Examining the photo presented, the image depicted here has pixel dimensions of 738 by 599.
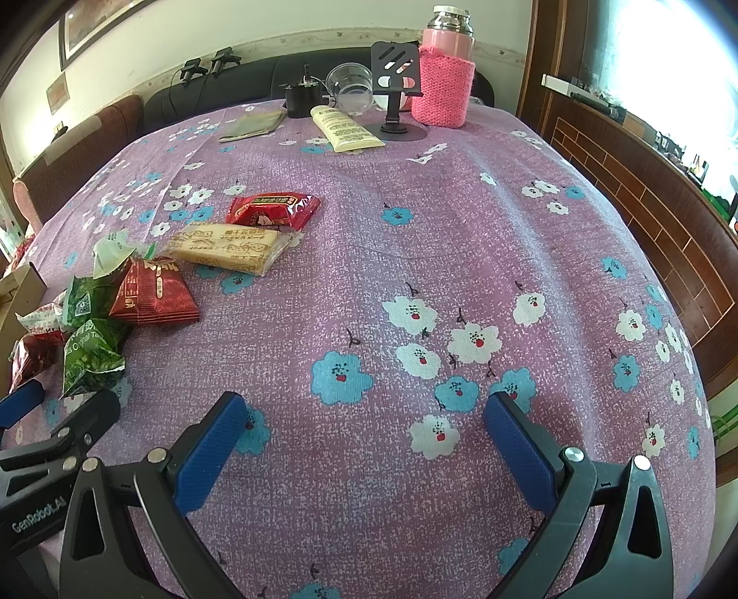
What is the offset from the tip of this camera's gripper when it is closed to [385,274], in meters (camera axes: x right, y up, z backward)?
(0.009, 0.056, -0.018)

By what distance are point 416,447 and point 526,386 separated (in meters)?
0.06

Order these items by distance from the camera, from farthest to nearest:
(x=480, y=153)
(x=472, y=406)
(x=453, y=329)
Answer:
(x=480, y=153) → (x=453, y=329) → (x=472, y=406)

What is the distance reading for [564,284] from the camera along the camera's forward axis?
0.14 m

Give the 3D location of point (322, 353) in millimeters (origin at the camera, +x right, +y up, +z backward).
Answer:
(-19, -18, -121)

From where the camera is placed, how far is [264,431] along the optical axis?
0.10 meters

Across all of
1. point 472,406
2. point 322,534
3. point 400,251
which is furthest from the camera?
point 400,251

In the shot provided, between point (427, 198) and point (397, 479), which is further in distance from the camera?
point (427, 198)

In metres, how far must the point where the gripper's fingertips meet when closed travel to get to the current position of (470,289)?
0.07

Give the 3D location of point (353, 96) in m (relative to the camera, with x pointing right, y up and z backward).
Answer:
(-0.018, 0.315, -0.329)

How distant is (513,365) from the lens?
114 millimetres

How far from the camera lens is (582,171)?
66.9 centimetres

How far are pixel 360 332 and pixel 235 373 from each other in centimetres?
6.0

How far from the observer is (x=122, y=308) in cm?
10.4

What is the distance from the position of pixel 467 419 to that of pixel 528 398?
0.098 feet

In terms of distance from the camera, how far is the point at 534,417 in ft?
0.32

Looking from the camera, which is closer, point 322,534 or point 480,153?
point 322,534

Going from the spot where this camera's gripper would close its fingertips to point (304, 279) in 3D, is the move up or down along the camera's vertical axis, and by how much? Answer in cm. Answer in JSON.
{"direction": "up", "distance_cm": 5.4}

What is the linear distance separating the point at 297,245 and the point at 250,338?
6.6cm

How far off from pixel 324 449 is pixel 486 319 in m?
0.10

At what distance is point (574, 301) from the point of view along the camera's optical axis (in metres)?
0.13

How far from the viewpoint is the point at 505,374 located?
11.3 centimetres

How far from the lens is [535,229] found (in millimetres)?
166

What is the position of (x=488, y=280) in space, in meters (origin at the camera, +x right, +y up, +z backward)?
(0.066, 0.017, -0.143)

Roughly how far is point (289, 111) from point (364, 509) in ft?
1.53

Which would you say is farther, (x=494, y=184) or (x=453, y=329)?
(x=494, y=184)

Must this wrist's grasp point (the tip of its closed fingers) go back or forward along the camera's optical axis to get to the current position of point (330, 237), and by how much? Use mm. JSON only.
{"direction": "forward", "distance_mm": 35}
